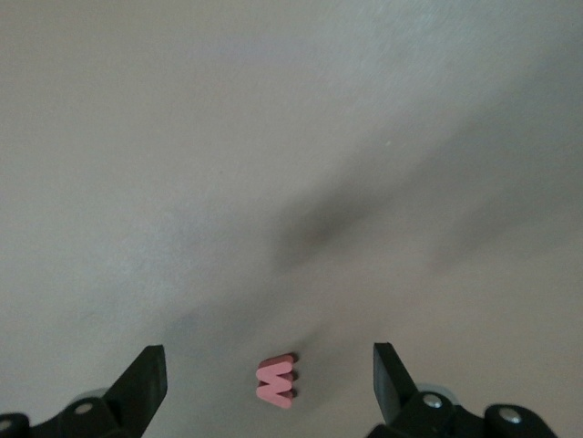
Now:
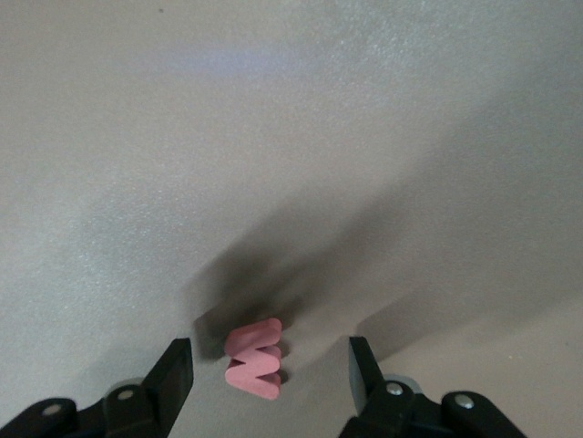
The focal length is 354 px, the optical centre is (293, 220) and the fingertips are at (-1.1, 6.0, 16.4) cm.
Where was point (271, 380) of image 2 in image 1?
[286, 396]
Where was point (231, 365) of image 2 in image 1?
[260, 385]
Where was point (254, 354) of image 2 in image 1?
[275, 378]
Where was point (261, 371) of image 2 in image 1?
[280, 390]
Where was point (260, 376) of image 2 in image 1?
[278, 393]
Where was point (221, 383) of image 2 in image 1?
[253, 397]
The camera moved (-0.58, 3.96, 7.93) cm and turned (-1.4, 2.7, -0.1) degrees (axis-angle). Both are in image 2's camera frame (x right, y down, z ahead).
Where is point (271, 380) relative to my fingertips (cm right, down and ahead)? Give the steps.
Match in image 1: (286, 396)
Lens distortion: small
Without the rotation = (286, 396) rotated by (1.4, -2.7, 0.1) degrees = (269, 386)
Parallax in y = 386 - 380 = 6 px, too small to triangulate
Estimated depth ≈ 15.4 cm
Right of the camera = (x - centre x) · depth / focal length = (271 - 293) · 15.4 / 354 = -1.0 cm
Down from the camera = (y - centre y) · depth / focal length = (380 - 220) · 15.4 / 354 = 7.0 cm
From the fingertips = (right, down, depth) - fingertips = (-1.0, 7.0, 15.4) - (-1.1, 6.0, 16.4) = (0.1, 1.0, -1.0) cm
If I closed now, would that point be between the fingertips? yes
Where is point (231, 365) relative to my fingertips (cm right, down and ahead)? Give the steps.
Match in image 1: (260, 385)
Lens distortion: small
Without the rotation = (260, 385) rotated by (1.4, -2.7, 0.1) degrees = (243, 375)
Parallax in x = 243 - 231 = 12 px
Pixels from centre = 243 - 293 = -50 px
Depth = (focal length · move right - pixels from centre · move ahead) / parallax = (354 · (-0.58) - (-50) · 7.93) / 12 = (-205.32 - (-396.5)) / 12 = 191.18 / 12 = 15.9 cm
Right of the camera = (x - centre x) · depth / focal length = (231 - 293) · 15.9 / 354 = -2.8 cm
Down from the camera = (y - centre y) · depth / focal length = (365 - 220) · 15.9 / 354 = 6.5 cm
From the fingertips = (right, down, depth) - fingertips = (-2.8, 6.5, 15.9) - (-1.1, 6.0, 16.4) = (-1.7, 0.5, -0.5) cm
If I closed now, would that point be between the fingertips? yes
